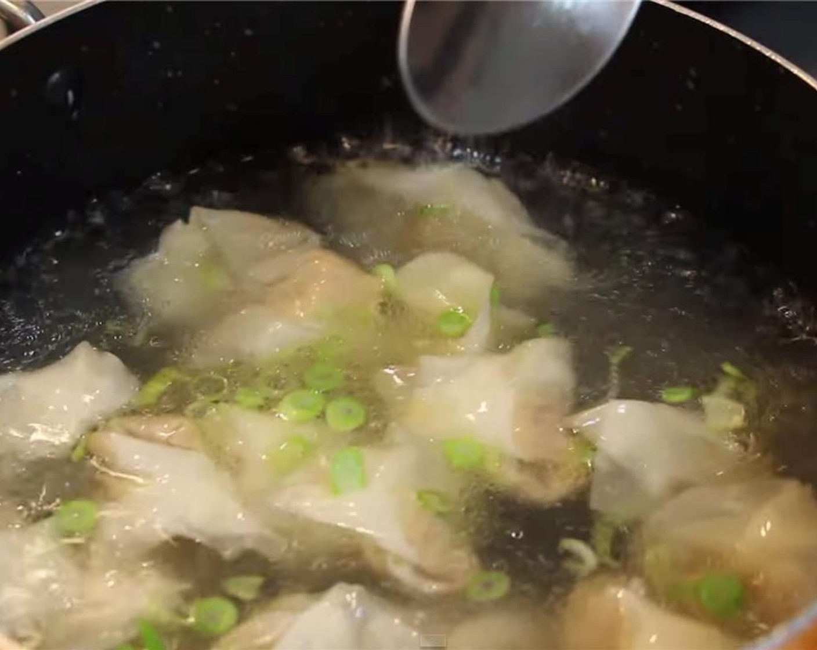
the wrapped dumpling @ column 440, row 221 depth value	425 millimetres
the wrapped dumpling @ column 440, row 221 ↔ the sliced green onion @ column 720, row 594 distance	129 millimetres
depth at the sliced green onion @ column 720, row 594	341 millimetres
